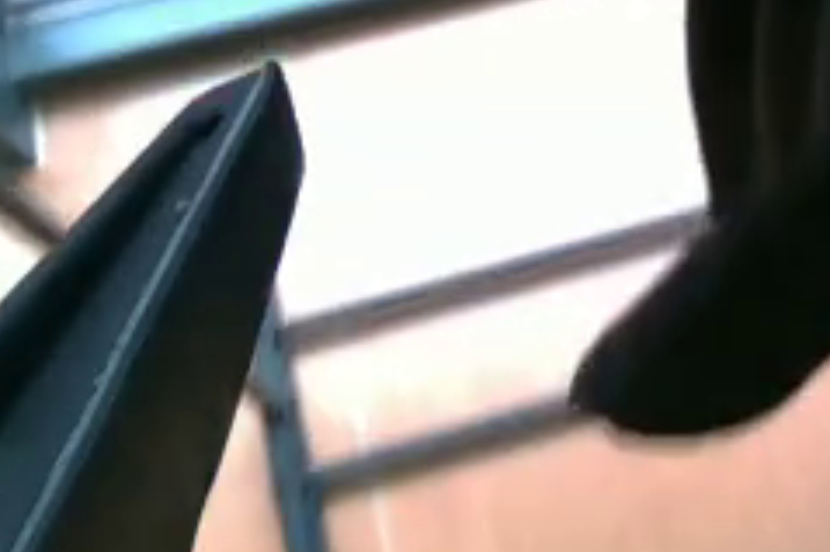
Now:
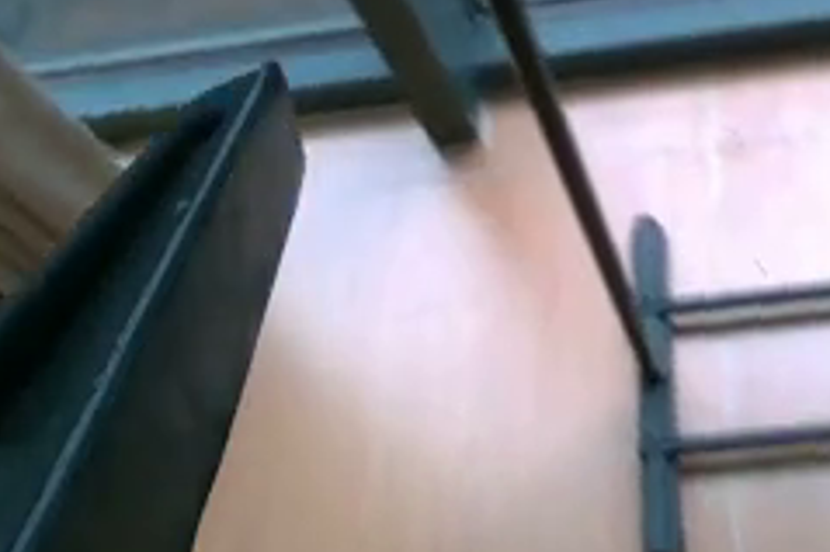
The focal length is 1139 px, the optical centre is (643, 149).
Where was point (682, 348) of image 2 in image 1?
[302, 369]
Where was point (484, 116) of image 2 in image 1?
[37, 131]
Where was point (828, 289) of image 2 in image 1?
[444, 288]
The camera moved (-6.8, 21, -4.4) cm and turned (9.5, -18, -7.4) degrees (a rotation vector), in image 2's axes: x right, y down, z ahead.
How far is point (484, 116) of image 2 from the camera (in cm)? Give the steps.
Same point in image 1: (37, 131)
Lens distortion: small
Corrected for the turn = (37, 131) rotated by (-9.5, 18, 7.4) degrees = (434, 265)
Parallax in y = 265 - 116 = 149 px
Pixels from centre = 265 - 149 = 116 px
Depth = (focal length × move down - pixels from centre × move ahead) / parallax = (1139 × 21 - 116 × (-4.4)) / 149 = (23919 - (-510.4)) / 149 = 24429.4 / 149 = 164.0 cm
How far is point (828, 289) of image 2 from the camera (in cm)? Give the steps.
Same point in image 1: (444, 288)
Lens distortion: small
Corrected for the turn = (444, 288) rotated by (-9.5, 18, 7.4) degrees = (775, 480)
Parallax in y = 480 - 289 = 191 px
Pixels from centre = 480 - 149 = 331 px
Depth = (focal length × move down - pixels from centre × move ahead) / parallax = (1139 × 21 - 331 × (-4.4)) / 191 = (23919 - (-1456.4)) / 191 = 25375.4 / 191 = 132.9 cm
